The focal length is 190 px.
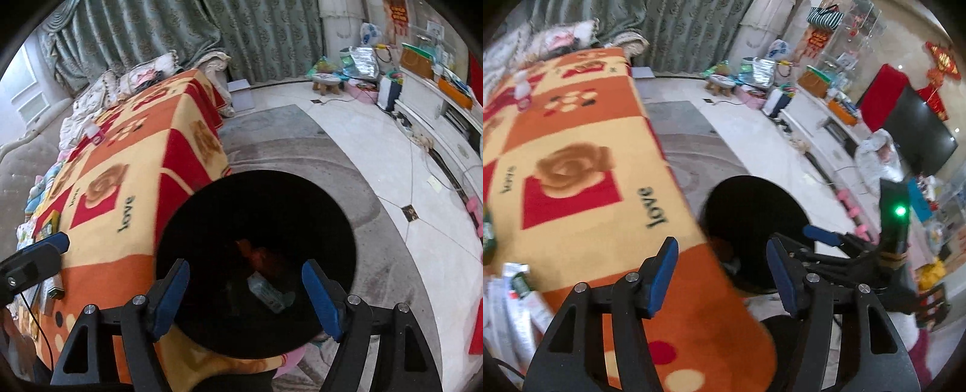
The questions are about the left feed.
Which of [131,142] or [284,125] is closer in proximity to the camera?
[131,142]

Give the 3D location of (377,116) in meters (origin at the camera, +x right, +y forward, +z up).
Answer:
(1.032, 1.004, 0.753)

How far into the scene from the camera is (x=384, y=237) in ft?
1.876

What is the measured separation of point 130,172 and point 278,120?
1109 mm

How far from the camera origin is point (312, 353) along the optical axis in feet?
1.416

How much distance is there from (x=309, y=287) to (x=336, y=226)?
0.101 metres

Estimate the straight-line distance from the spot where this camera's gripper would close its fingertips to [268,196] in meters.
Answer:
0.126

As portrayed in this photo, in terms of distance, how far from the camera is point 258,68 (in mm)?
1538

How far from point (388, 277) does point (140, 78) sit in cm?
194.5

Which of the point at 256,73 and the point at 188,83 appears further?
the point at 256,73

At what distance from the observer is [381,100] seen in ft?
3.335

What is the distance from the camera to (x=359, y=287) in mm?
505

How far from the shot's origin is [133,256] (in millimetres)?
174

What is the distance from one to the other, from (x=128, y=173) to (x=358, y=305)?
34.3 centimetres

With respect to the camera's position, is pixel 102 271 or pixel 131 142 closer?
pixel 102 271

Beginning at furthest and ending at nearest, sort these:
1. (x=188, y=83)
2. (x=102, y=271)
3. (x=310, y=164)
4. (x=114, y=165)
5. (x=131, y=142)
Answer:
1. (x=310, y=164)
2. (x=188, y=83)
3. (x=131, y=142)
4. (x=114, y=165)
5. (x=102, y=271)

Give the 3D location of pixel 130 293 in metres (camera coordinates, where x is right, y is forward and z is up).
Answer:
(-0.114, 0.151, -0.081)

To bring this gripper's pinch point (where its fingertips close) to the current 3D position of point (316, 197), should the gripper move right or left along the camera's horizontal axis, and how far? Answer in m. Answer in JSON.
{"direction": "right", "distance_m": 0.079}

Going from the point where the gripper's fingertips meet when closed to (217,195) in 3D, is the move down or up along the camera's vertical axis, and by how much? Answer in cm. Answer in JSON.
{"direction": "up", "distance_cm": 6.0}

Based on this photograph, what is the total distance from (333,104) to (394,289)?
4.417ft

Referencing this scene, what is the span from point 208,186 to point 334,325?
0.637 ft

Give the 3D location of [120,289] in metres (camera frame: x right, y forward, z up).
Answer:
(-0.130, 0.155, -0.080)

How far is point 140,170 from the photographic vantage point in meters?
0.264

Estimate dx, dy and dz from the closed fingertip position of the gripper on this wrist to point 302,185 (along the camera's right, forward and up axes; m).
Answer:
(0.066, 0.073, 0.069)

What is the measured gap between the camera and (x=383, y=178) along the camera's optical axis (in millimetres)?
714

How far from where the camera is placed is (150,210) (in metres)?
0.209

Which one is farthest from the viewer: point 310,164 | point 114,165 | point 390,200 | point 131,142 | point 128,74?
point 128,74
